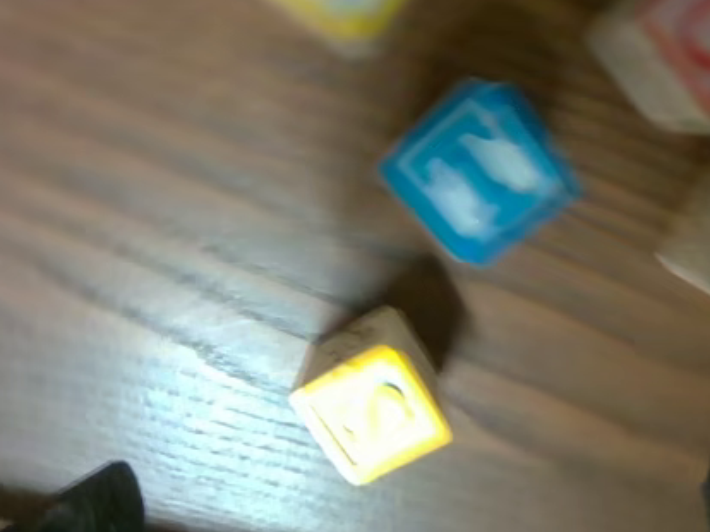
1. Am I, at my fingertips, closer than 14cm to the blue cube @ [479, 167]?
yes
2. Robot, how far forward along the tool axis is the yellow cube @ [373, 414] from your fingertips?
40mm
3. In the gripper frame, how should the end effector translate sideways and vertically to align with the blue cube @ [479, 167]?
15mm to the right and 46mm up
